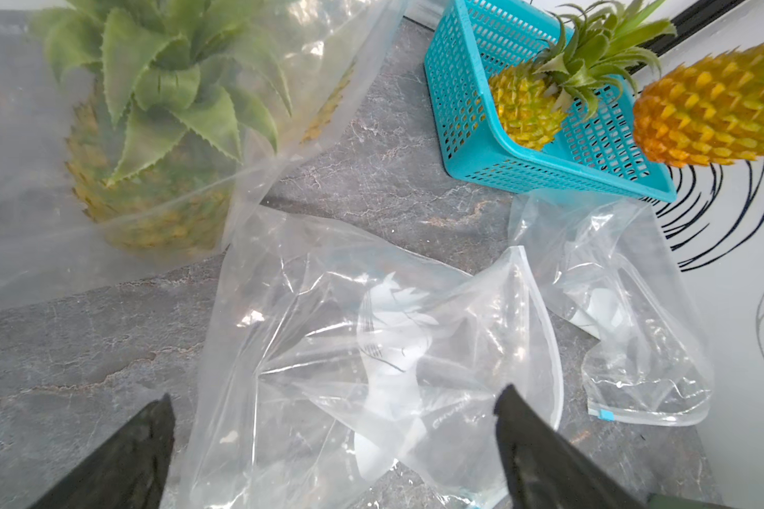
Between saying the pineapple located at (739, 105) is on the photo's right and saying it is on the photo's left, which is accurate, the first or the second? -> the first
Would the pineapple appear on the right or left if this photo were shown unmirrored? -> right
